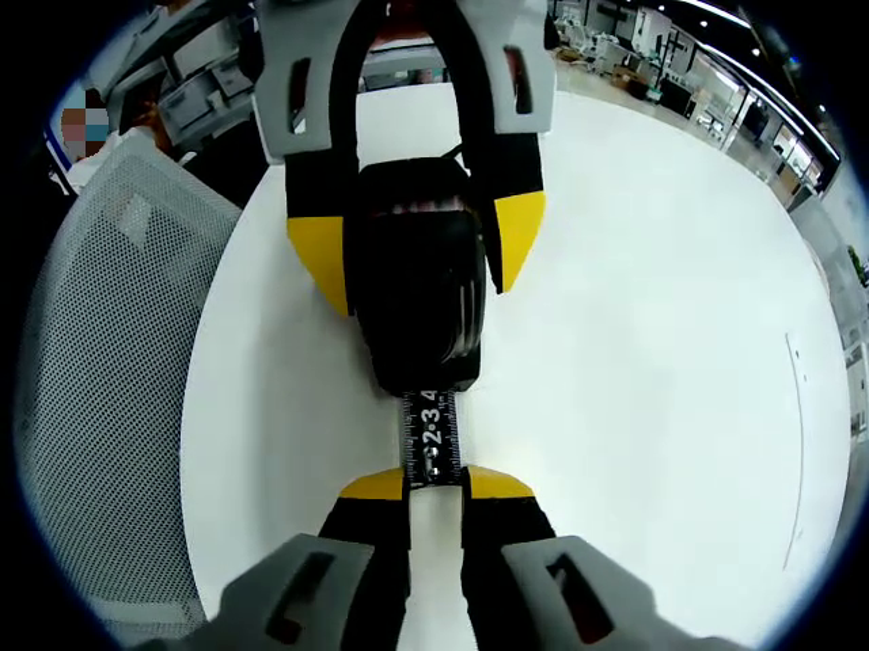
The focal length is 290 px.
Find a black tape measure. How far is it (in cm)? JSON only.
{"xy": [432, 460], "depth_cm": 11.0}
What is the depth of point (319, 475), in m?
0.125
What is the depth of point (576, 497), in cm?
11.5
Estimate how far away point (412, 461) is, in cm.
10.9
